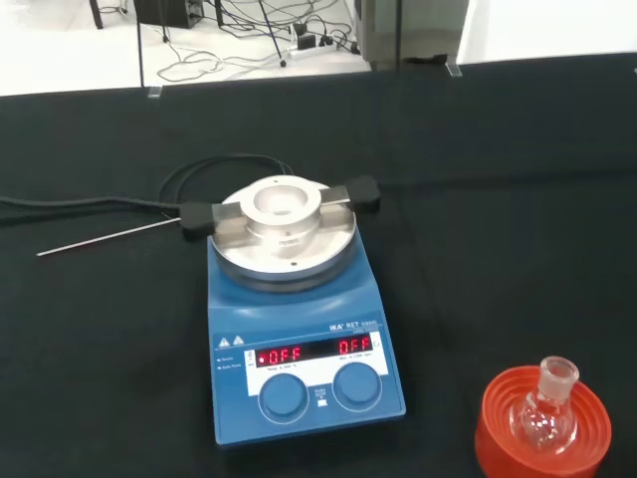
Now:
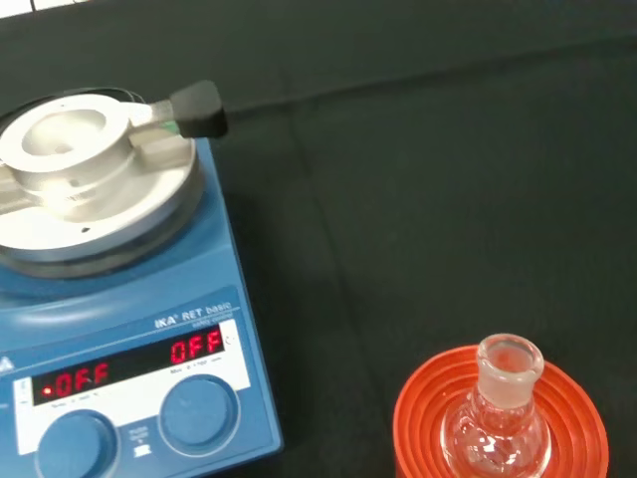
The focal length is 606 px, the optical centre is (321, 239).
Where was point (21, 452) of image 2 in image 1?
[249, 394]
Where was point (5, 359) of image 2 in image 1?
[238, 337]
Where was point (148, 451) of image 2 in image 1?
[326, 404]
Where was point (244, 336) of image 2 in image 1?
[385, 342]
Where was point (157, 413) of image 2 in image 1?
[331, 382]
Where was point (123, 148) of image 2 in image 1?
[315, 215]
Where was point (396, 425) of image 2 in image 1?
[484, 406]
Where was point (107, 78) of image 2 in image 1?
[260, 148]
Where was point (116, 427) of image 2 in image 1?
[307, 387]
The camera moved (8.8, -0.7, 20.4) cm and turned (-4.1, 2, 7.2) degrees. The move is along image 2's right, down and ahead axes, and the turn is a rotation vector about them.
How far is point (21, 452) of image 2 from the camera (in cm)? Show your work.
Same point in image 1: (249, 394)
Lens distortion: small
Without the rotation = (249, 394) rotated by (4.1, -2, -7.2) degrees = (246, 358)
Disparity in x = 246 - 21 = 225 px
Pixels from centre = 246 - 321 = -75 px
Depth = (focal length * move right - pixels from centre * move ahead) / disparity = (606 * 8.8 - (-75) * 20.4) / 225 = (5332.8 - (-1530)) / 225 = 6862.8 / 225 = 30.5 cm
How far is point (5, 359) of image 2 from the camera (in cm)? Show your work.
Same point in image 1: (238, 337)
Lens distortion: small
Without the rotation = (238, 337) rotated by (4.1, -2, -7.2) degrees = (227, 304)
Disparity in x = 227 - 5 = 222 px
Pixels from centre = 227 - 321 = -94 px
Depth = (focal length * move right - pixels from centre * move ahead) / disparity = (606 * 8.8 - (-94) * 20.4) / 222 = (5332.8 - (-1917.6)) / 222 = 7250.4 / 222 = 32.7 cm
